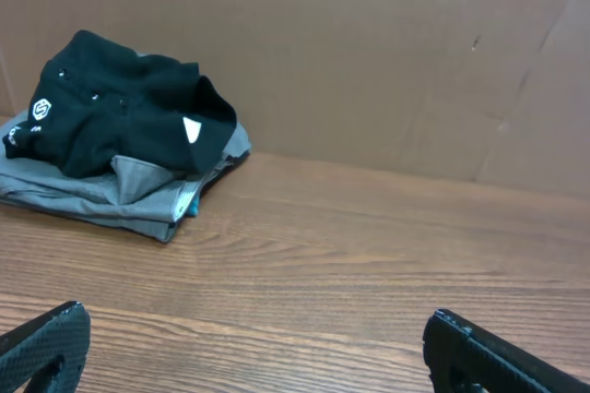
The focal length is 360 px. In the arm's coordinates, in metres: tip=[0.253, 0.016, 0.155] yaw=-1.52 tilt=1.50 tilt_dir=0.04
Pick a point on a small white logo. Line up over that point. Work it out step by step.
Small white logo: at (42, 107)
Spot straight below the gripper: below the image
Error right in the image ≈ -0.234 m
Error up in the image ≈ 0.317 m
Image right, in the arm's axes = (cos(yaw), sin(yaw)) = (cos(-1.52), sin(-1.52)) = (0.051, -0.999)
Image up, in the arm's axes = (-sin(yaw), cos(yaw)) = (0.999, 0.051)
Move = error right × image right + error up × image up = -0.234 × (0.051, -0.999) + 0.317 × (0.999, 0.051) = (0.305, 0.250) m
Goal = tip + move = (0.253, 0.016) + (0.305, 0.250) = (0.558, 0.266) m
Distance to move = √(0.305² + 0.250²) = 0.394 m
Lined up before moving (within 0.02 m)? 0.394 ≥ 0.02, so no
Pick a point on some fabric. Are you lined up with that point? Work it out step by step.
Fabric: at (124, 104)
Spot straight below the gripper: below the image
Error right in the image ≈ -0.158 m
Error up in the image ≈ 0.358 m
Image right, in the arm's axes = (cos(yaw), sin(yaw)) = (cos(-1.52), sin(-1.52)) = (0.051, -0.999)
Image up, in the arm's axes = (-sin(yaw), cos(yaw)) = (0.999, 0.051)
Move = error right × image right + error up × image up = -0.158 × (0.051, -0.999) + 0.358 × (0.999, 0.051) = (0.350, 0.176) m
Goal = tip + move = (0.253, 0.016) + (0.350, 0.176) = (0.603, 0.192) m
Distance to move = √(0.350² + 0.176²) = 0.392 m
Lined up (within 0.02 m)? 0.392 ≥ 0.02, so no
